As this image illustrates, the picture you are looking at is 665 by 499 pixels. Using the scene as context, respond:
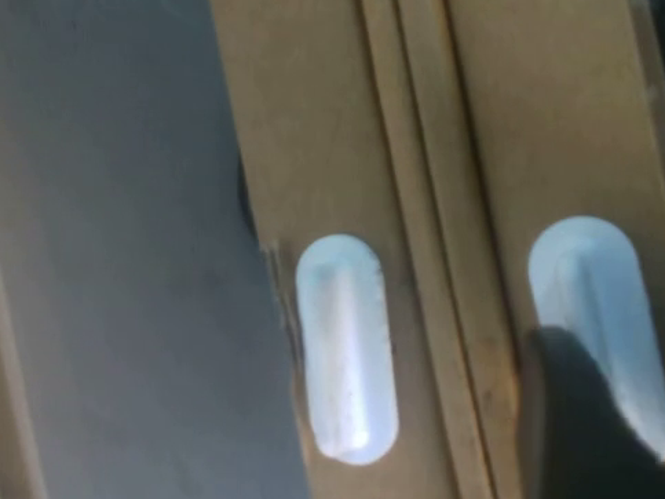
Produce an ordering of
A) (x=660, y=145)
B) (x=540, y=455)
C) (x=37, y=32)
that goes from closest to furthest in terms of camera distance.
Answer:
1. (x=540, y=455)
2. (x=660, y=145)
3. (x=37, y=32)

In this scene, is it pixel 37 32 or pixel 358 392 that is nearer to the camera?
pixel 358 392

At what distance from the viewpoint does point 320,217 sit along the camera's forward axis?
14.2 centimetres

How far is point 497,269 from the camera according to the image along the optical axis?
0.13m

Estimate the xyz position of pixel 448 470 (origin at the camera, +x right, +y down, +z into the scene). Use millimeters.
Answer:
(19, 36, 137)

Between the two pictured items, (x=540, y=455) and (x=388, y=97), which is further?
(x=388, y=97)

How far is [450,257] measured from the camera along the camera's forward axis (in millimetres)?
133

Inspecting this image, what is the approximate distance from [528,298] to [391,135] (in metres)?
0.03

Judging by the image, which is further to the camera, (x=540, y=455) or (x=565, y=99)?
(x=565, y=99)

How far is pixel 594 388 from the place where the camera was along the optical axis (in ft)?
0.31

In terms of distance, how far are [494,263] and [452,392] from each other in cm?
2.2

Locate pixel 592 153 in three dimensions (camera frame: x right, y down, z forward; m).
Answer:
(0.039, -0.014, 0.124)

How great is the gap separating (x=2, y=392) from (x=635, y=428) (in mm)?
129

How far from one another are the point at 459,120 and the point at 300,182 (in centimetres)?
3.0

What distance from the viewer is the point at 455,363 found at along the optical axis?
0.14 metres

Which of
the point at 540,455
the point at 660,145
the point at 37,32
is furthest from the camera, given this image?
the point at 37,32

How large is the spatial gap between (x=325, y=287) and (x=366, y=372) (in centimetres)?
1.6

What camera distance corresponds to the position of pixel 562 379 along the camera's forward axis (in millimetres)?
96

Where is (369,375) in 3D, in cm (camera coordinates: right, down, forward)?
(0.6, 2.1, 13.9)

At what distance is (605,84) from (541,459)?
6.5 centimetres

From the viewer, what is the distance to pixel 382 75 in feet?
0.44

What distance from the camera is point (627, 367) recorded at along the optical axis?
12.1 centimetres

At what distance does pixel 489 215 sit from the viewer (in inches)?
5.21
